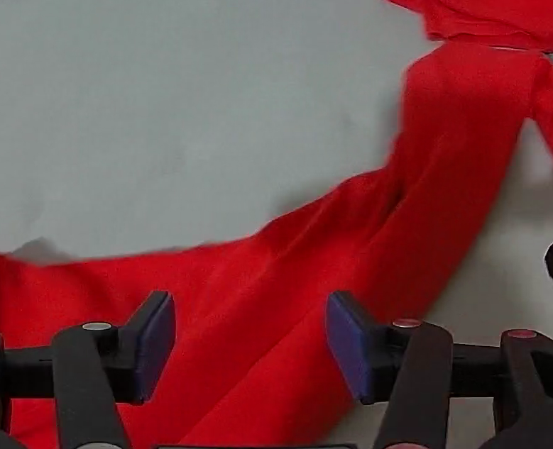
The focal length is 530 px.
- I want to know how far the spot at (428, 367) is from the spot at (267, 74). (Unit: centimeters) Roughly is fine.
- A straight line from the spot at (428, 367) to the spot at (267, 74) would be 33 centimeters long.
- At what distance from the camera does the spot at (174, 184) appear (centimeters)? Roughly is fine.
- The camera's distance to the spot at (174, 184) comes out to 33 centimeters.
- How far apart are the spot at (482, 353) and the spot at (360, 68) in real space, point to point (centimeters)? Roughly is fine.
- The vector from the spot at (482, 353) to the spot at (360, 68) has a length of 32 centimeters.
